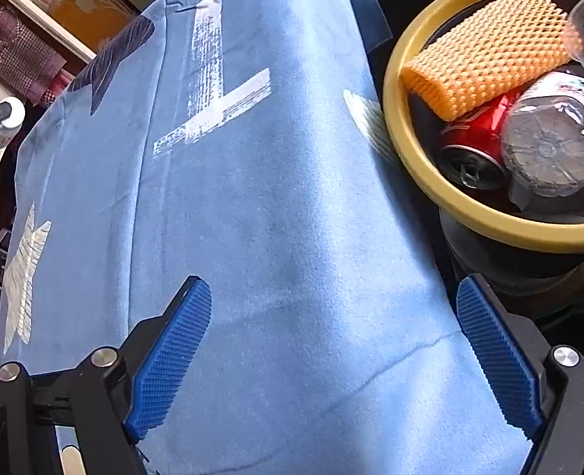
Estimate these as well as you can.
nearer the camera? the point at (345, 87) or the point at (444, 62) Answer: The point at (444, 62), it seems.
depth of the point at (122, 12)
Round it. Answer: The depth is 1.43 metres.
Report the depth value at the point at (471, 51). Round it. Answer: Roughly 0.20 metres.
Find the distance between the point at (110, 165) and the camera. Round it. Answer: Depth: 0.33 metres.
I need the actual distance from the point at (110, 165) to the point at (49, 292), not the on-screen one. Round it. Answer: The distance is about 0.16 metres.
